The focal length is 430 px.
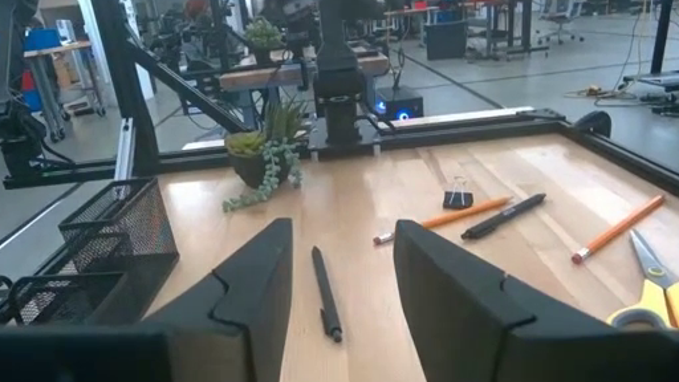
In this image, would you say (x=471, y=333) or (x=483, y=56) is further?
(x=483, y=56)

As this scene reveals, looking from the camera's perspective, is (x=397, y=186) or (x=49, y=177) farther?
(x=49, y=177)

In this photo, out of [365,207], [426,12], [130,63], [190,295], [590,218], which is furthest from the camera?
[426,12]

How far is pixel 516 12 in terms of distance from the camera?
456.9 cm

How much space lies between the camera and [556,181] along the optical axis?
57.8cm

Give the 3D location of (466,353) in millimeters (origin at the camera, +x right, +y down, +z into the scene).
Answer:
(21, 26, 73)

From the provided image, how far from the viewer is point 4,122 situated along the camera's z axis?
0.716 m

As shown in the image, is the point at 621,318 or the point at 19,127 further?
the point at 19,127

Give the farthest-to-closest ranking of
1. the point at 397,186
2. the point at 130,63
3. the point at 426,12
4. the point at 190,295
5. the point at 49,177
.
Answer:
the point at 426,12 > the point at 49,177 > the point at 130,63 > the point at 397,186 > the point at 190,295

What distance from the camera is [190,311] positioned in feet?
0.199

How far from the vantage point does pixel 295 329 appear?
0.358 meters

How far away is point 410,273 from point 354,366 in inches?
9.73

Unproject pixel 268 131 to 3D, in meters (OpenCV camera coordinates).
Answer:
(-0.106, -0.088, 0.638)

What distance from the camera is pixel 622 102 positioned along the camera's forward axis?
378.4 centimetres

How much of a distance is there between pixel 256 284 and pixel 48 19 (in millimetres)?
5303

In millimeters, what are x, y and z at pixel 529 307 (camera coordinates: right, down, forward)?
(28, 17, 67)

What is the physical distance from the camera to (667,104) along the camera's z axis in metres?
3.548

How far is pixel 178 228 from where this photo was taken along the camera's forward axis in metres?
0.551

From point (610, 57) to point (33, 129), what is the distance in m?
4.925

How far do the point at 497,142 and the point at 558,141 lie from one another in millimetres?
91

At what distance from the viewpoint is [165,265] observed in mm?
443

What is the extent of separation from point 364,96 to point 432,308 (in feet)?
2.178

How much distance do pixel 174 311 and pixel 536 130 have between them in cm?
79.0
